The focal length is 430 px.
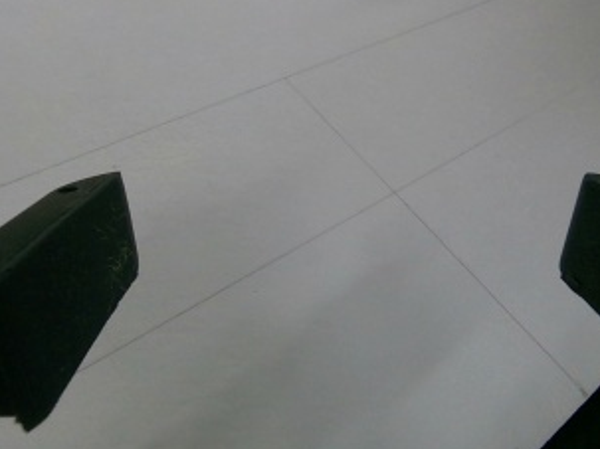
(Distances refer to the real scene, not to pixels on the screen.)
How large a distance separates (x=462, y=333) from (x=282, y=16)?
0.702 feet

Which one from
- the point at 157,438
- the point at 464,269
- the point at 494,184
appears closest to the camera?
the point at 157,438

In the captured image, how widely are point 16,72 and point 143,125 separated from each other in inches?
3.06

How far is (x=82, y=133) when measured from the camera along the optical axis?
20.6 centimetres

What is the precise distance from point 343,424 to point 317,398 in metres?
0.012

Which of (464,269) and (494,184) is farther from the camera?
(494,184)

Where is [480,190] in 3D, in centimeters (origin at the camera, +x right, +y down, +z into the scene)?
(8.5, -1.6, 19.9)

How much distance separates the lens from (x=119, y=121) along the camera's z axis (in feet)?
0.694

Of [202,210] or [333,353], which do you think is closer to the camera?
[333,353]

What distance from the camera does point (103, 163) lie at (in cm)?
19.7

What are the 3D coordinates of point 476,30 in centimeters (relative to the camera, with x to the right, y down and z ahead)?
(11.4, -12.5, 27.0)

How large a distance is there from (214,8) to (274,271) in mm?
185

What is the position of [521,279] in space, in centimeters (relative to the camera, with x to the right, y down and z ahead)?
(9.2, 2.3, 17.4)

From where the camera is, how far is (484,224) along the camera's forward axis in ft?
0.618

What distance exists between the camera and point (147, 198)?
0.187 m

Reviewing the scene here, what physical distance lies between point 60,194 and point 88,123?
150 millimetres

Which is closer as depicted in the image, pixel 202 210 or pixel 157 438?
pixel 157 438

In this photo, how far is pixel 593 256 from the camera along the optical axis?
0.074 meters

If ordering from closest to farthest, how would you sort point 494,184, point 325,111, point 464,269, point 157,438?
1. point 157,438
2. point 464,269
3. point 494,184
4. point 325,111

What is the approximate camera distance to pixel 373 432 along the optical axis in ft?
0.461

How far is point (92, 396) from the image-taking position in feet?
0.470

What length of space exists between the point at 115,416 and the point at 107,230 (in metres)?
0.088

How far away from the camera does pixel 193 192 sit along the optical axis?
0.190 m
